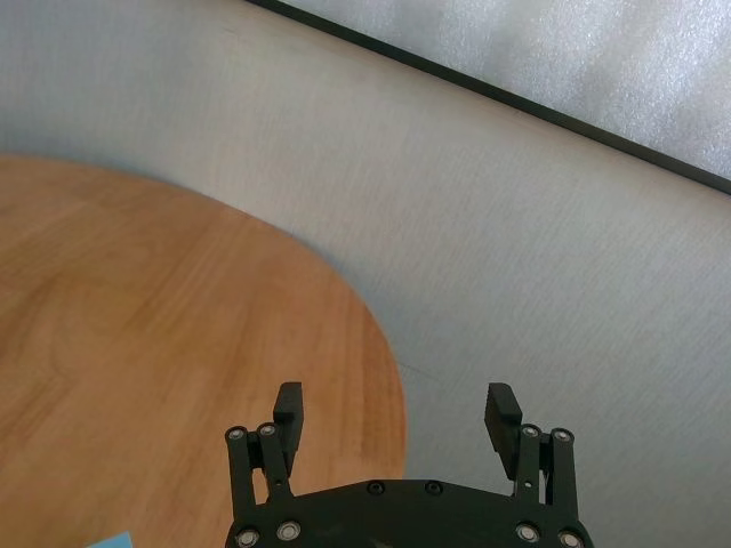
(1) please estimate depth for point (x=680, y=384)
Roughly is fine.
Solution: about 54 cm
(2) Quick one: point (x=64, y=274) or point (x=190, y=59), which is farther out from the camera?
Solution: point (x=190, y=59)
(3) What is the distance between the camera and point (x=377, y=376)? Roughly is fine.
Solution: about 40 cm
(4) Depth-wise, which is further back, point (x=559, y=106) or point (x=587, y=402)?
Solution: point (x=587, y=402)
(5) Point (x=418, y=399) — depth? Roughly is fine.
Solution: about 64 cm
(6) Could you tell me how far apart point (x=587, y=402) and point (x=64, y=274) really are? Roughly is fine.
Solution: about 60 cm
